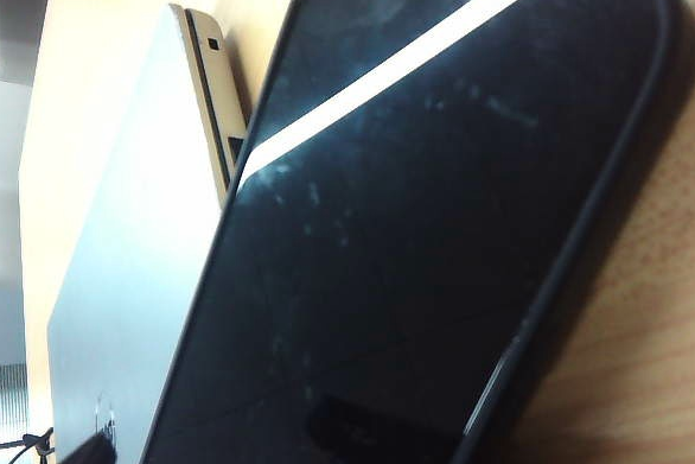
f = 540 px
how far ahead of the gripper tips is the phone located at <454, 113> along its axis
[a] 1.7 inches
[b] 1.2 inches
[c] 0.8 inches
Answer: c
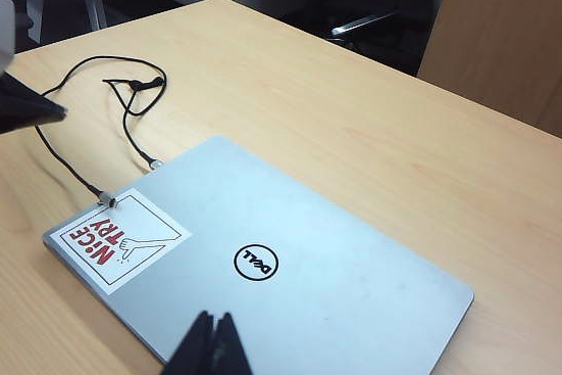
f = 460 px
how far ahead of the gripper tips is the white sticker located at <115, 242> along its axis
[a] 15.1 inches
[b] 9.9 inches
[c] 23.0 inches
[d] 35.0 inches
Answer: b
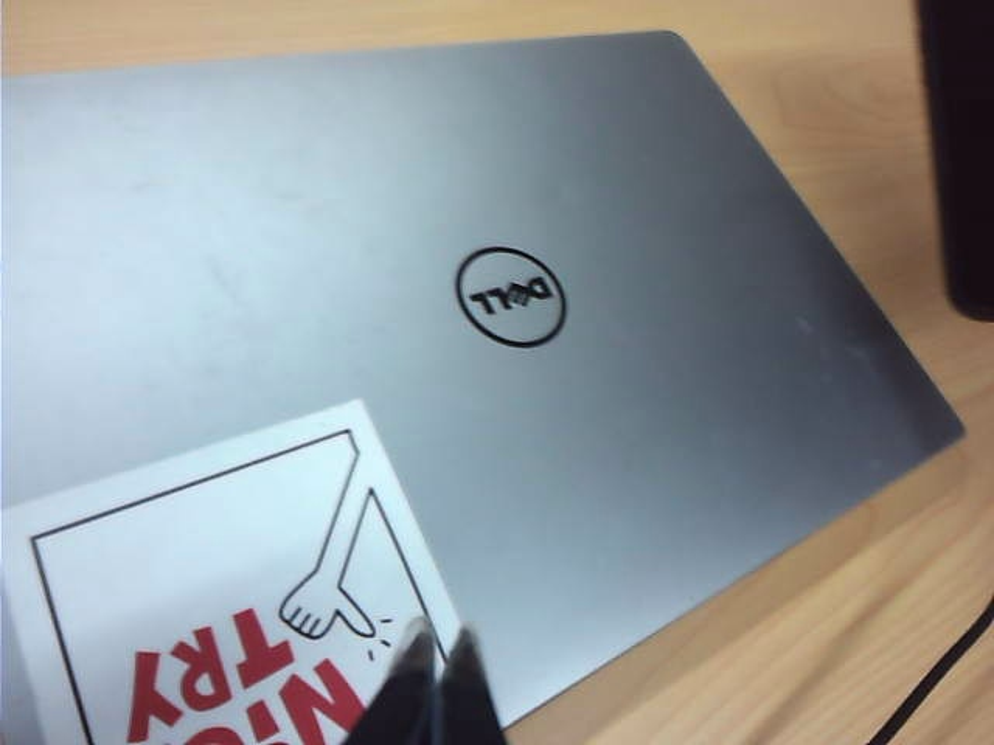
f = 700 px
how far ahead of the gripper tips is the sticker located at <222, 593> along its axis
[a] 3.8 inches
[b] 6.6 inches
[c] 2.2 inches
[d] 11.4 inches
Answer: c
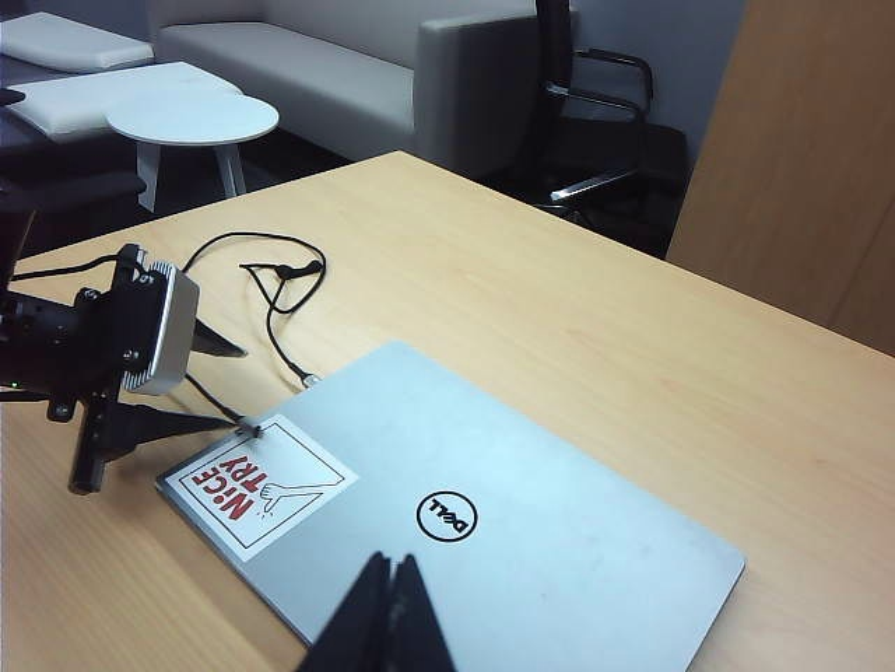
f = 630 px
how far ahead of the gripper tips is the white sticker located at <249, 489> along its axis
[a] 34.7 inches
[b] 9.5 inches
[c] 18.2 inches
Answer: b
